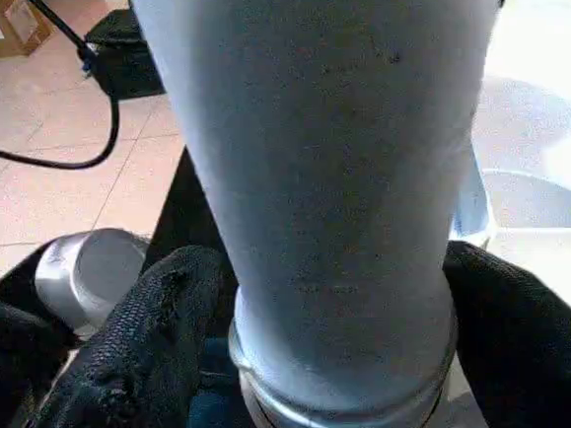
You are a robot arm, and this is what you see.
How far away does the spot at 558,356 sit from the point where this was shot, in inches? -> Roughly 2.3 inches.
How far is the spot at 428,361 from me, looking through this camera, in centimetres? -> Depth: 7.3 centimetres.
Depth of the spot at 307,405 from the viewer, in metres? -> Somewhere near 0.075 metres.
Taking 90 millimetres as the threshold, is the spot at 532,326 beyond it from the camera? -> No.
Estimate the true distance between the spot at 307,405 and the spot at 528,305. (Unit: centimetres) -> Somewhere around 4.6 centimetres.
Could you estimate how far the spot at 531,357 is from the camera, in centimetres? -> Roughly 6.3 centimetres.
